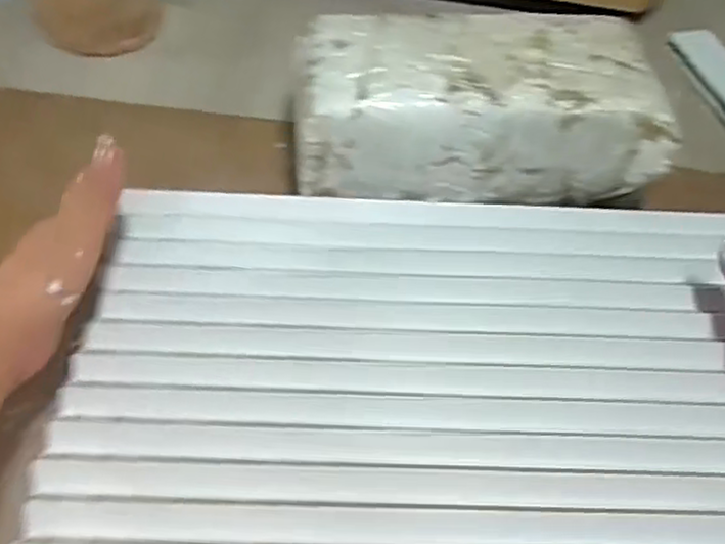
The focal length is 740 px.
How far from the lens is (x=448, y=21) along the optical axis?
0.494 meters

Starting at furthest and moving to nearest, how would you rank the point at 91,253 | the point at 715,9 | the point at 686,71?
the point at 715,9
the point at 686,71
the point at 91,253

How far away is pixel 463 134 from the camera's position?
455 millimetres

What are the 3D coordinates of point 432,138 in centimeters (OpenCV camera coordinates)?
(4.3, -8.2, 45.3)

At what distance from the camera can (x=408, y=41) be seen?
0.477 metres

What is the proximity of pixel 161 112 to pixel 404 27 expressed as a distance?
19.7 centimetres

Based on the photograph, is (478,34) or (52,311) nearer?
(52,311)

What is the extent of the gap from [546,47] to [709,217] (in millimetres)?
170

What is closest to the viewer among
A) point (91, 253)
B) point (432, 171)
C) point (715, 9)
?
point (91, 253)

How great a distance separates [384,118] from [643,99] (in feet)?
0.550

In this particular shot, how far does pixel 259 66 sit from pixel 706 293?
401 millimetres

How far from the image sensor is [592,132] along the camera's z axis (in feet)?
1.547

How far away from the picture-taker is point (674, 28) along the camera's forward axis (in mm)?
695

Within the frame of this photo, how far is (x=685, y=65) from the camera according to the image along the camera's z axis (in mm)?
671

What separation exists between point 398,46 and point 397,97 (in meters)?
0.050

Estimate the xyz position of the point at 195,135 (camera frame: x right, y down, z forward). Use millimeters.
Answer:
(-123, -101, 550)

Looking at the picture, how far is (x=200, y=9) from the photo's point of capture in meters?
0.671

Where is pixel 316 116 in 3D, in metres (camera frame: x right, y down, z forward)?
(-0.027, -0.093, 0.442)

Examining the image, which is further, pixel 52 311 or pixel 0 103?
pixel 0 103

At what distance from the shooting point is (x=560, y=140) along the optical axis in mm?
474

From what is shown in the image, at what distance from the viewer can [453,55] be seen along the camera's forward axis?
470mm

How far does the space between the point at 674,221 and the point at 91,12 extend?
495 millimetres

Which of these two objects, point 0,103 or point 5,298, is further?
point 0,103
